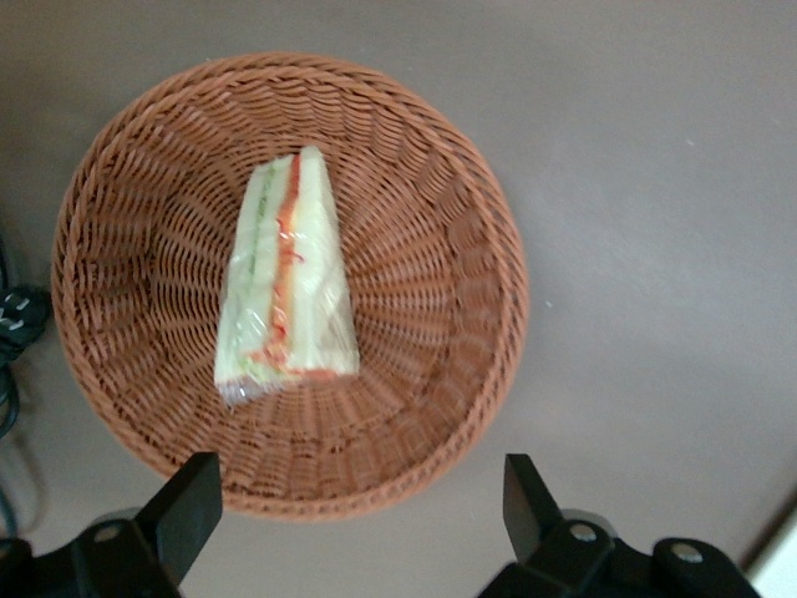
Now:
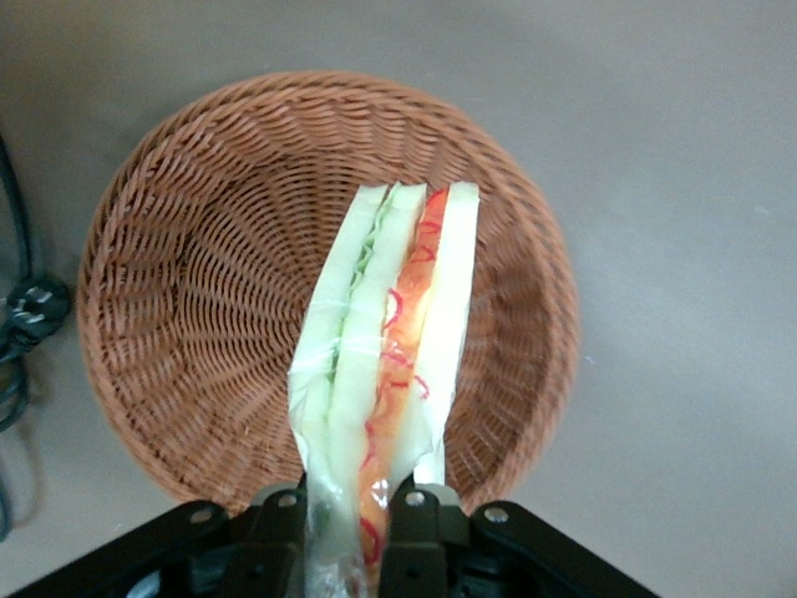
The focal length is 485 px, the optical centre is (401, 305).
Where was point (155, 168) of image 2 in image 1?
[111, 164]
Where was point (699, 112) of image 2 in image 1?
[618, 57]
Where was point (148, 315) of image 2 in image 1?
[124, 309]
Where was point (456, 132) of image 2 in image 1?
[387, 97]
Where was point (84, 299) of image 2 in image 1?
[58, 297]
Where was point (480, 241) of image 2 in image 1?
[429, 201]
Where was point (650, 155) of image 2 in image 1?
[579, 102]
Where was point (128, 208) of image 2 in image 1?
[91, 205]
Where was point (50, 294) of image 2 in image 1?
[27, 301]
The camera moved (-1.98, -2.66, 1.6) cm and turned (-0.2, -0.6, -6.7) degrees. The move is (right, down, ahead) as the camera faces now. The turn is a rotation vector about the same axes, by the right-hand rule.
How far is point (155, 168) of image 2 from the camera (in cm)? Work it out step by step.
Same point in image 1: (111, 164)
Lens distortion: small
Corrected for the turn = (111, 164) rotated by (0.2, 0.6, 6.7) degrees = (136, 131)
Shift in y = 131 - 168 = -37 px
Pixels from centre = 131 - 305 = -174 px
Depth = (focal length · move down - pixels from centre · move ahead) / shift = (485 · (-2.66) - (-174) · 1.6) / (-37) = (-1290.1 - (-278.4)) / (-37) = -1011.7 / (-37) = 27.3 cm
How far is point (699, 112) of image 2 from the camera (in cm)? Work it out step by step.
Same point in image 1: (618, 57)
Lens distortion: small
Corrected for the turn = (618, 57) rotated by (0.2, 0.6, 6.7) degrees = (652, 81)
Shift in x = 652 - 699 = -47 px
Pixels from centre = 652 - 401 = 251 px
Depth = (focal length · move right - pixels from centre · move ahead) / shift = (485 · (-1.98) - 251 · 1.6) / (-47) = (-960.3 - 401.6) / (-47) = -1361.9 / (-47) = 29.0 cm
